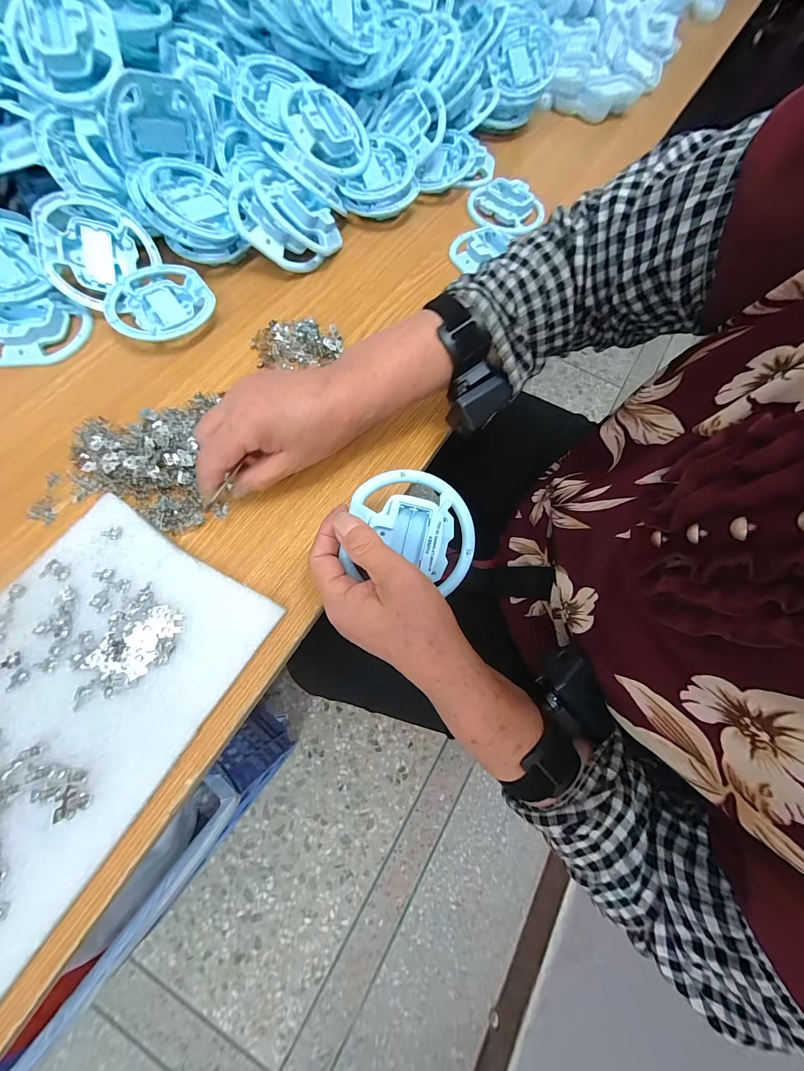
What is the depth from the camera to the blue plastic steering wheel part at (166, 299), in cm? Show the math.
Edges: (103, 303), (216, 303)
Actual size across the line of sight ~ 11.8 cm
Size in the image = 216 - 103 = 113 px
Focal length ~ 350 px
Depth = focal length * actual size / size in the image = 350 * 11.8 / 113 = 36.5 cm
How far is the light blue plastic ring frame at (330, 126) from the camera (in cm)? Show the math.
Edges: (294, 87), (357, 177)
Actual size across the line of sight ~ 12.8 cm
Size in the image = sqrt((357 - 294)**2 + (177 - 87)**2) = 110 px
Depth = focal length * actual size / size in the image = 350 * 12.8 / 110 = 40.7 cm
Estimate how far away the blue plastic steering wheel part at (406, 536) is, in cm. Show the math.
Edges: (362, 484), (466, 576)
Actual size across the line of sight ~ 10.3 cm
Size in the image = sqrt((466 - 362)**2 + (576 - 484)**2) = 139 px
Depth = focal length * actual size / size in the image = 350 * 10.3 / 139 = 25.9 cm
